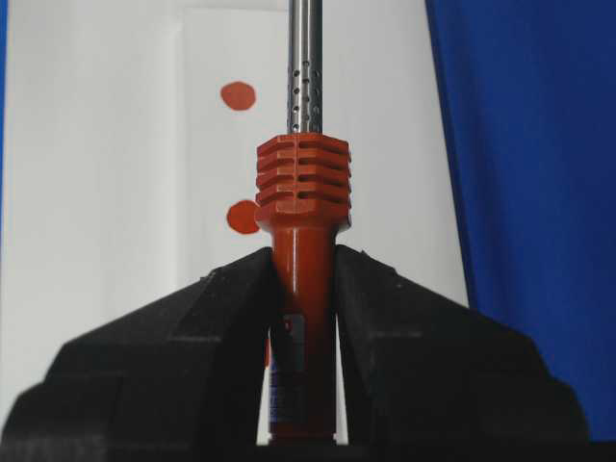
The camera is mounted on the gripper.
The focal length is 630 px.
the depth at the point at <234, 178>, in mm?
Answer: The depth is 310 millimetres.
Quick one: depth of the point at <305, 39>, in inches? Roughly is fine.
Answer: Approximately 6 inches.
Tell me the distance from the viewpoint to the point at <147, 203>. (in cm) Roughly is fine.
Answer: 31 centimetres.
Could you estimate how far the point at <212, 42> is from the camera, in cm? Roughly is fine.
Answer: It's roughly 34 centimetres from the lens.
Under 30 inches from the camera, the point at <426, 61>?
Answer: Yes.
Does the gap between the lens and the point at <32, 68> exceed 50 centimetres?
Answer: No.
